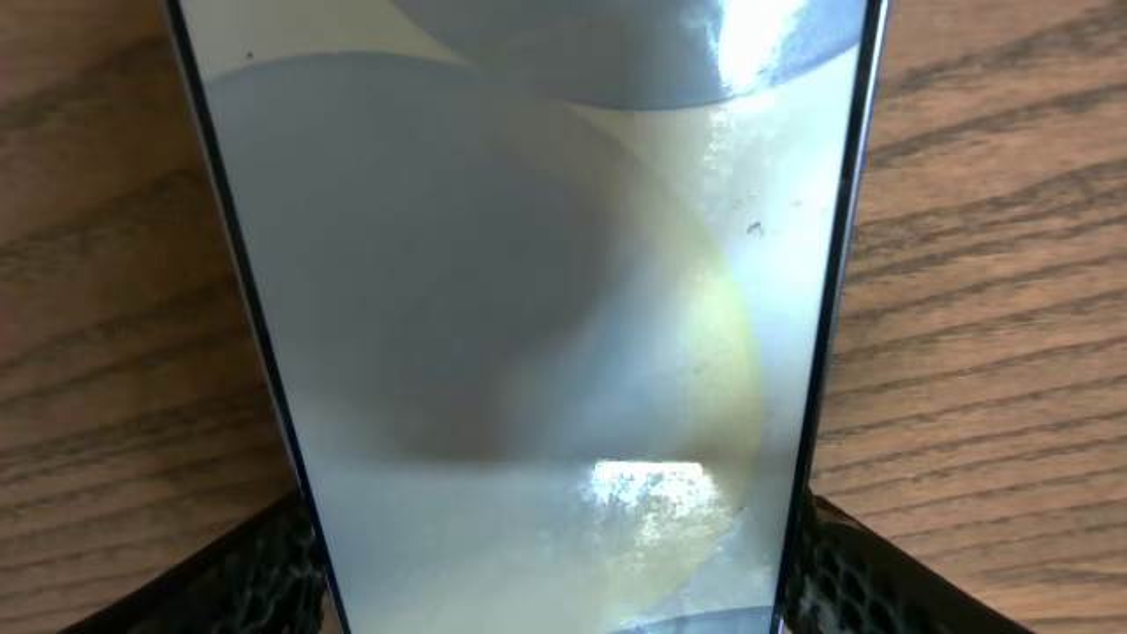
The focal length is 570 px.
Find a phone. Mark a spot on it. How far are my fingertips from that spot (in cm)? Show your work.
Where the fingertips would meet: pixel (559, 520), depth ≈ 9.5 cm
Phone: pixel (537, 182), depth ≈ 6.4 cm
Ahead = object depth - fingertip depth = 6.4 - 9.5 = -3.1 cm
Right of the fingertips ≈ -0.2 cm
Down from the fingertips ≈ -4.9 cm
Distance = sqrt(ahead^2 + right^2 + down^2) = sqrt((-3.1)^2 + (-0.2)^2 + (-4.9)^2) = 5.8 cm
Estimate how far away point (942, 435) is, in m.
0.098
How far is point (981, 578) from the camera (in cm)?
11.3
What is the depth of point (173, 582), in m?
0.063
